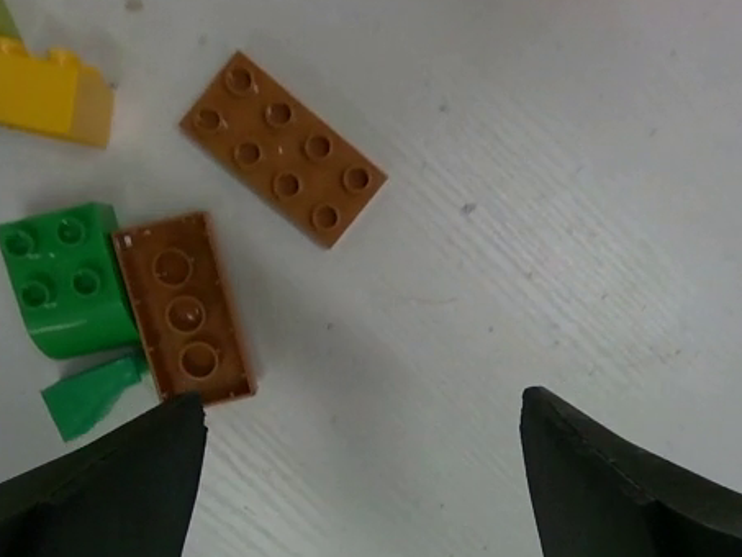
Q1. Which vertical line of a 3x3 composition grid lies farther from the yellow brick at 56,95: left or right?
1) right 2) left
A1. 1)

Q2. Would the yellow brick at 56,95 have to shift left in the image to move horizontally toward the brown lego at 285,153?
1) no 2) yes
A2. 1)

